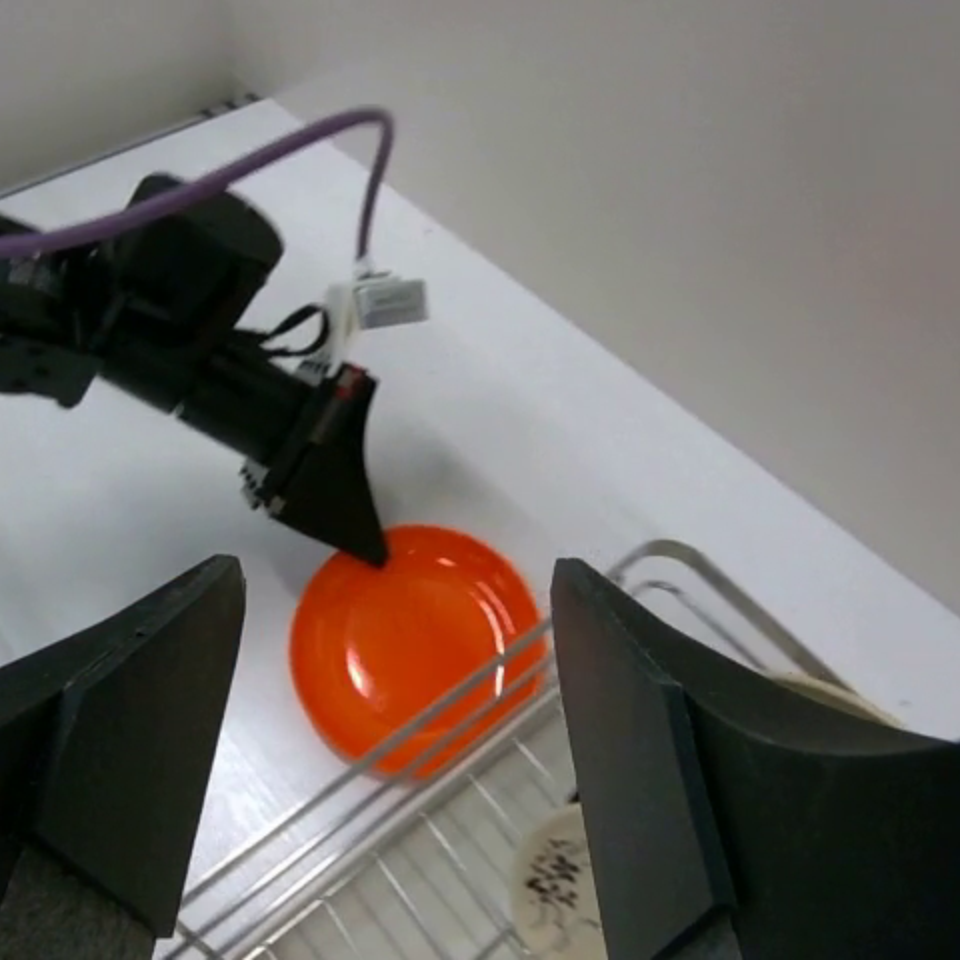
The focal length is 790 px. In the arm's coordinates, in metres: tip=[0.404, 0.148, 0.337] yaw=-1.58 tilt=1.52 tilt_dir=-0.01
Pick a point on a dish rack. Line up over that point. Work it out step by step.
Dish rack: pixel (383, 869)
Where the gripper would land: (393, 880)
Gap right in the picture ≈ -0.005 m
Gap up in the picture ≈ 0.006 m
Picture right, in the arm's axes = (cos(yaw), sin(yaw)) = (cos(-1.58), sin(-1.58)) = (-0.009, -1.000)
Picture up, in the arm's axes = (-sin(yaw), cos(yaw)) = (1.000, -0.009)
Move = gap right × picture right + gap up × picture up = -0.005 × (-0.009, -1.000) + 0.006 × (1.000, -0.009) = (0.006, 0.005) m
New position = tip + move = (0.404, 0.148) + (0.006, 0.005) = (0.410, 0.153) m
Length of the move = √(0.006² + 0.005²) = 0.008 m
Lined up before moving (within 0.02 m)? 0.008 < 0.02, so yes
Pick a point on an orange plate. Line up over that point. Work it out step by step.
Orange plate: pixel (389, 639)
Where the gripper would land: (393, 880)
Gap right in the picture ≈ -0.007 m
Gap up in the picture ≈ 0.137 m
Picture right, in the arm's axes = (cos(yaw), sin(yaw)) = (cos(-1.58), sin(-1.58)) = (-0.009, -1.000)
Picture up, in the arm's axes = (-sin(yaw), cos(yaw)) = (1.000, -0.009)
Move = gap right × picture right + gap up × picture up = -0.007 × (-0.009, -1.000) + 0.137 × (1.000, -0.009) = (0.137, 0.006) m
New position = tip + move = (0.404, 0.148) + (0.137, 0.006) = (0.541, 0.154) m
Length of the move = √(0.137² + 0.006²) = 0.137 m
Lined up before moving (within 0.02 m)? 0.137 ≥ 0.02, so no
